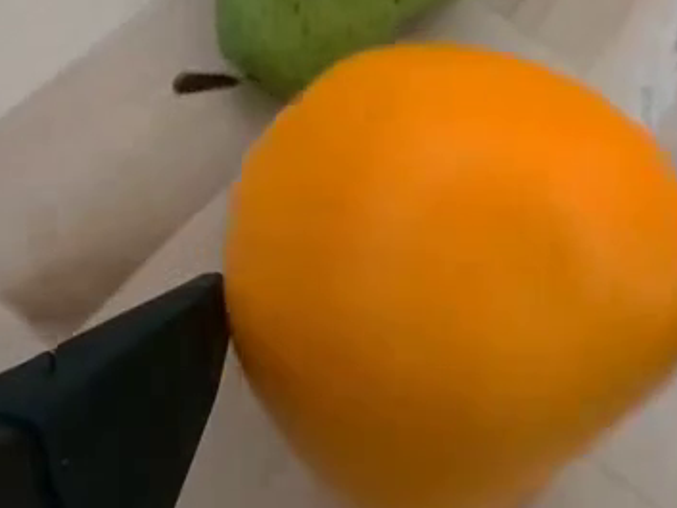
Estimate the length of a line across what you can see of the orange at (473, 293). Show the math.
Real span ≈ 6.3 cm
Endpoints: (301, 96), (598, 436)
Span in pixels = √((598 - 301)² + (436 - 96)²) = 451 px
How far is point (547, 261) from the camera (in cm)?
7.8
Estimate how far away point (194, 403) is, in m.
0.092
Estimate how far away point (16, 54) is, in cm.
14.1
